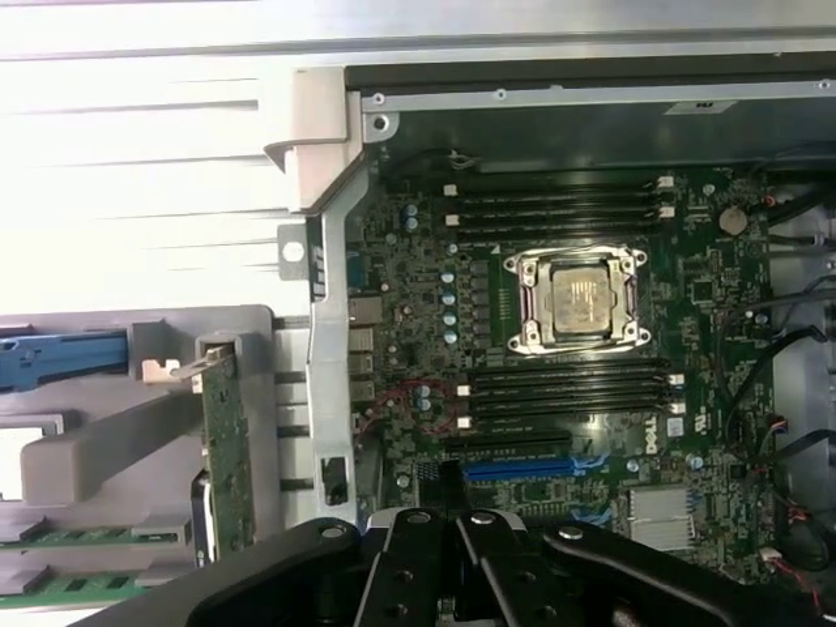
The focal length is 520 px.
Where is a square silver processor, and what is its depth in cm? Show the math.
Location: (579, 294)
Edges: (520, 302), (636, 298)
Size in pixels = √((636 - 520)² + (302 - 298)²) = 116 px
Physical size ≈ 8.2 cm
Distance from the camera = focal length × physical size / size in pixels = 520 × 8.2 / 116 = 36.8 cm
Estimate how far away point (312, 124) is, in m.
0.21
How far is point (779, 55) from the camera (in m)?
0.21
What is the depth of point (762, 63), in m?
0.21
